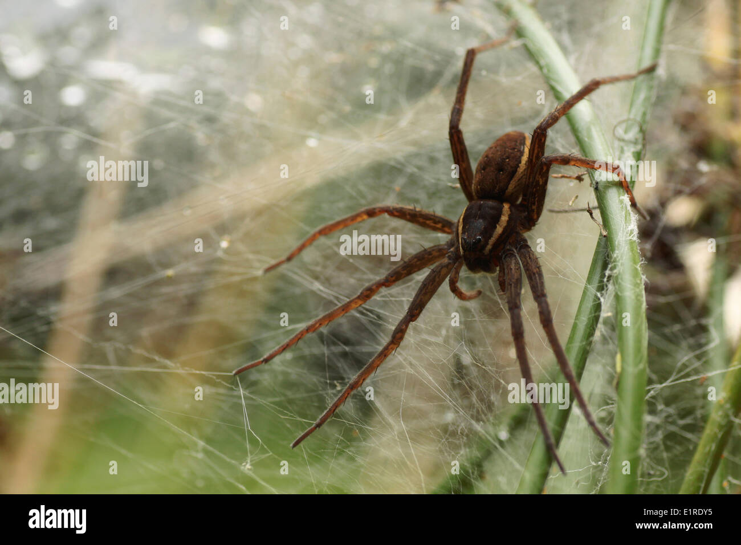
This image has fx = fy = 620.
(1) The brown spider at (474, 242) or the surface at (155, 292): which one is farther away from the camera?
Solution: the surface at (155, 292)
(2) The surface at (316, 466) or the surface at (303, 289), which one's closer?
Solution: the surface at (316, 466)
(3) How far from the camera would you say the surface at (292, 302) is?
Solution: about 10.4 cm
